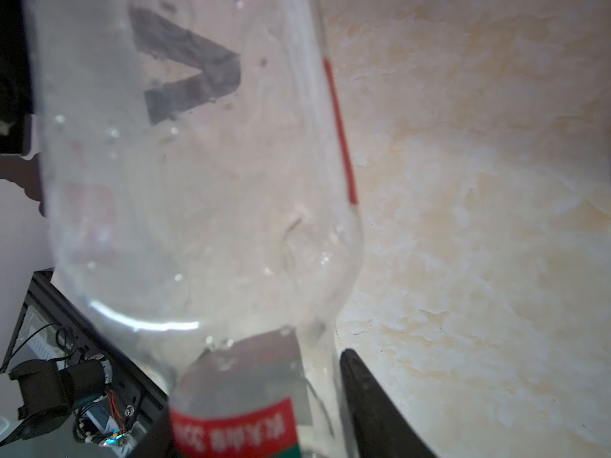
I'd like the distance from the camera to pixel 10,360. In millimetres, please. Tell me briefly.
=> From the lens, pixel 10,360 is about 531 mm away.
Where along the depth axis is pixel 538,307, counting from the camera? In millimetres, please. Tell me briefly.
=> The range from the camera to pixel 538,307 is 282 mm.
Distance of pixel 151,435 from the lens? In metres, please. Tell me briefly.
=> Looking through the camera, pixel 151,435 is about 0.059 m away.
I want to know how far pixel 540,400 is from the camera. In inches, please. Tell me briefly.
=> Seen from the camera, pixel 540,400 lies at a depth of 10.9 in.
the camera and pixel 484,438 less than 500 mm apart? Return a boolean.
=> true
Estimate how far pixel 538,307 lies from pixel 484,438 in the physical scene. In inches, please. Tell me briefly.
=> Measured point to point, pixel 484,438 and pixel 538,307 are 5.3 in apart.
